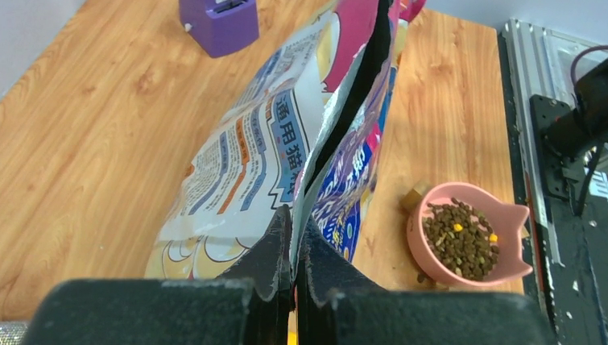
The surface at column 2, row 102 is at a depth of 43.3 centimetres.
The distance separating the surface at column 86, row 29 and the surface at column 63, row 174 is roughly 24.7 centimetres.
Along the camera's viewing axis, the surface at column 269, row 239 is 10.5 centimetres out.
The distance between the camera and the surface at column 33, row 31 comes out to 45.8 centimetres.
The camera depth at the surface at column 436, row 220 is 43.1 centimetres.
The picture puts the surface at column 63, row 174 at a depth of 40.4 centimetres.
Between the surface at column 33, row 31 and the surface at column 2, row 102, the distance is 10.7 centimetres.
